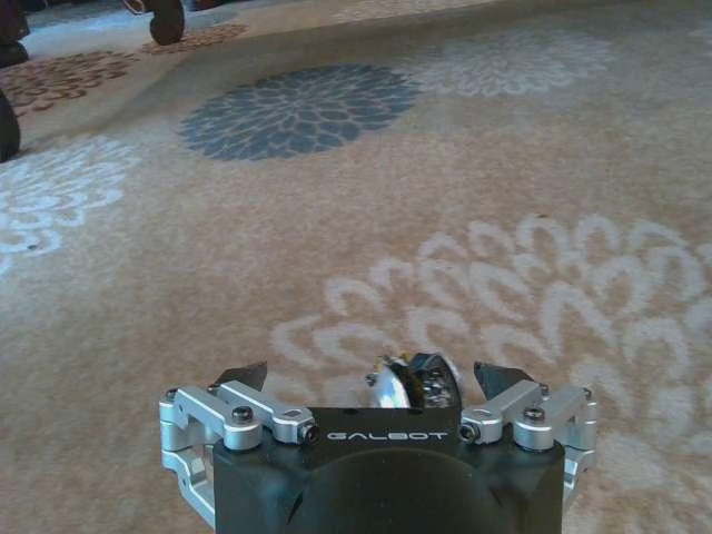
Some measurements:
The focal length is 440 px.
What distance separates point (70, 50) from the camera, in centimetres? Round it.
134
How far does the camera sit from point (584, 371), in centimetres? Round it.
26
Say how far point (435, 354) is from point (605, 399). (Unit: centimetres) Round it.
11
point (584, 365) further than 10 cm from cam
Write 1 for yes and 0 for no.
1
